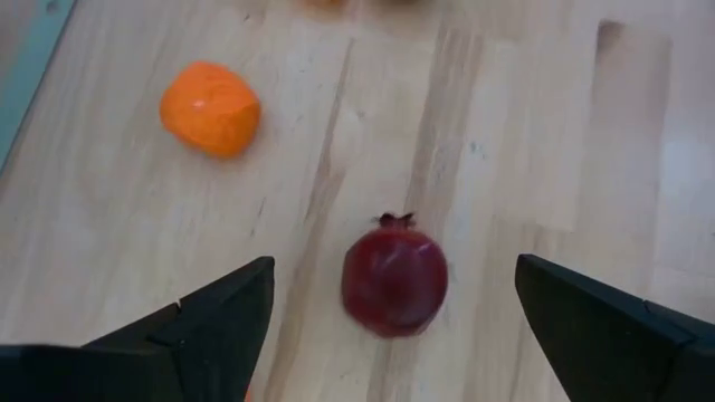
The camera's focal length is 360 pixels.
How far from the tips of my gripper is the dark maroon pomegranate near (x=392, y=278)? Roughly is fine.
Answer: About 3 centimetres.
